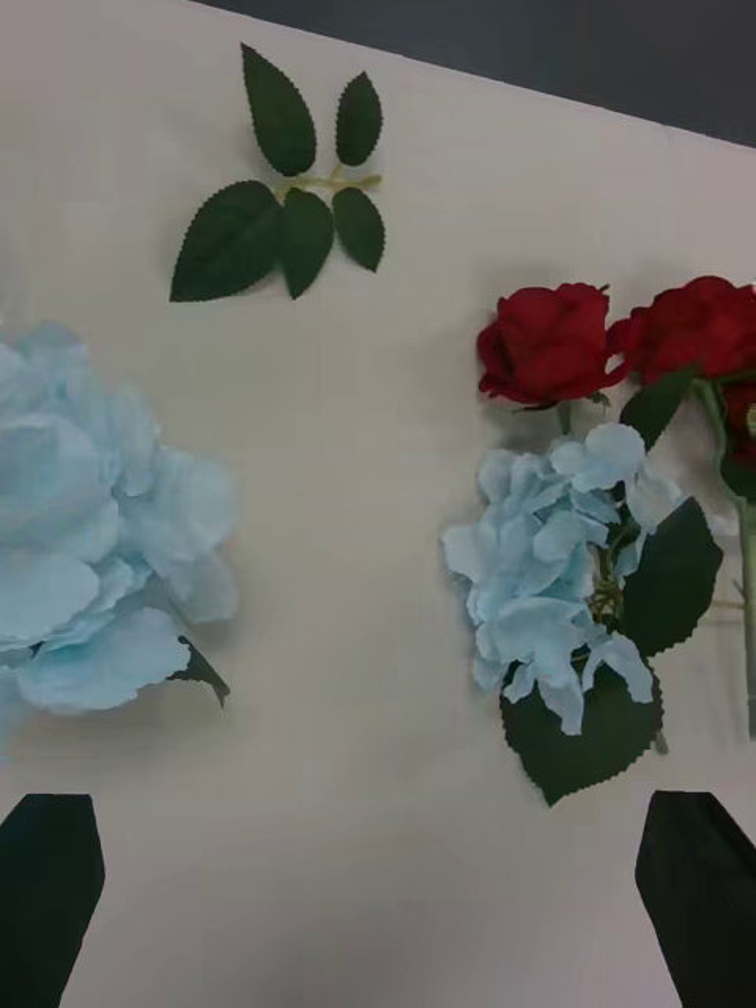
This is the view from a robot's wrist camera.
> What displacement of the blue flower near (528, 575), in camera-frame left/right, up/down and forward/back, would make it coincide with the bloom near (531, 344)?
Right 0.5 centimeters, then up 12.4 centimeters, then forward 1.1 centimeters
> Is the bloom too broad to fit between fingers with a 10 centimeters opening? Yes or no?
No
